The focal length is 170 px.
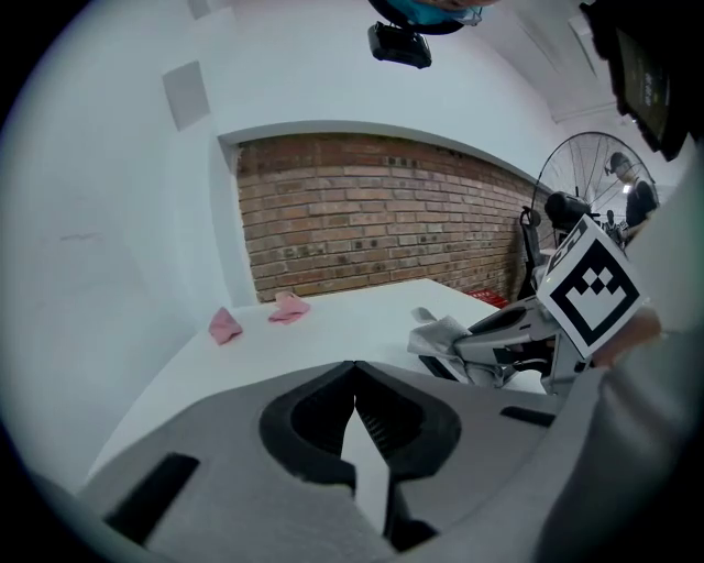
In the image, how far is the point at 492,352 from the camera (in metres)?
0.12

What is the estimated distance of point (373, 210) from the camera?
0.75 metres

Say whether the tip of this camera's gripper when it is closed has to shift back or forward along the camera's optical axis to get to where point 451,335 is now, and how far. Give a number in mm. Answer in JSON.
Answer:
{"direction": "forward", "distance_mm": 69}

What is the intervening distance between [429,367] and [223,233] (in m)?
0.71

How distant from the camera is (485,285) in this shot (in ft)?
3.45

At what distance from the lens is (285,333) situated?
1.152 ft

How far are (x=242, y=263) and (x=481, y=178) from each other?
1494 millimetres

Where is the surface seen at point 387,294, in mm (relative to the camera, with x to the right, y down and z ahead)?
(114, 43, 524)

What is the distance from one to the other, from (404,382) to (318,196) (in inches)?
29.80

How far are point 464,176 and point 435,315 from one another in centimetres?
100.1

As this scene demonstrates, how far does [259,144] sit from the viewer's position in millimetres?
553

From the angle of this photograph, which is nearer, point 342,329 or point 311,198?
point 342,329

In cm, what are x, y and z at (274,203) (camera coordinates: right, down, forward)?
(-33.6, -33.2, 63.9)

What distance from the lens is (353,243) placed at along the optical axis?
2.495ft

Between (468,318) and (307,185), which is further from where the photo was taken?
(307,185)

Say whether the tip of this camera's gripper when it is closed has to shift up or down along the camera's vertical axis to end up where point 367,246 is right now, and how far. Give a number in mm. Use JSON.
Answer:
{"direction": "up", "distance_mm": 216}

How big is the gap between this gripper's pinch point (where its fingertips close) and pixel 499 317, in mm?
165

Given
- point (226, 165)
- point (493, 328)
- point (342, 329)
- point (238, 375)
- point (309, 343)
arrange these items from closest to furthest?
point (493, 328) < point (238, 375) < point (309, 343) < point (342, 329) < point (226, 165)

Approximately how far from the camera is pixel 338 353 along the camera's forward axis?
0.28 m

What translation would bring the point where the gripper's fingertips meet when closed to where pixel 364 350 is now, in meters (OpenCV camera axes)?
(0.014, 0.070, 0.170)

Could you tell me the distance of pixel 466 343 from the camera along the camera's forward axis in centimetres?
15.5

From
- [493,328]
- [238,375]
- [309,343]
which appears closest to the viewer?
[493,328]

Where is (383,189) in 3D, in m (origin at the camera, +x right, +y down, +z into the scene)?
(0.150, -0.440, 0.732)

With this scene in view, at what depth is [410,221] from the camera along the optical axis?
0.80m

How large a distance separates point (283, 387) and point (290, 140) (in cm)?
88.6

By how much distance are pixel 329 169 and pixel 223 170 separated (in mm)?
442

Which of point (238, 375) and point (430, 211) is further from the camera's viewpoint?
point (430, 211)
